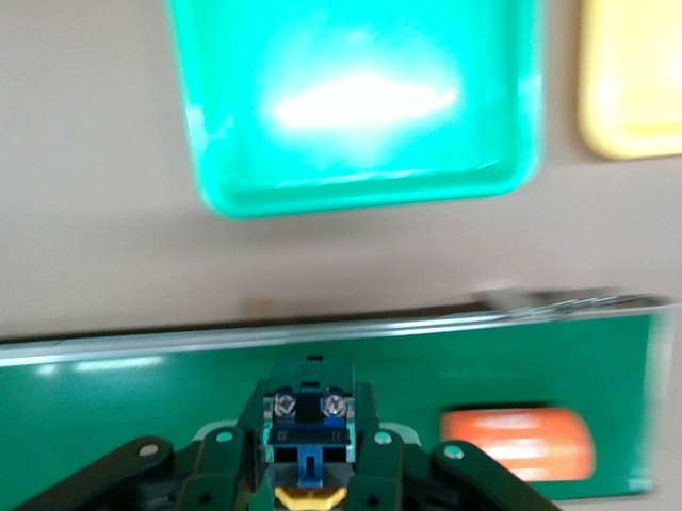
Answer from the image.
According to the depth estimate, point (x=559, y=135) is 0.326 metres from the camera.
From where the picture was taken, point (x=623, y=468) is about 0.319 metres away.
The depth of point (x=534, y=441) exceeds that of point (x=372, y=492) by 0.204 metres.
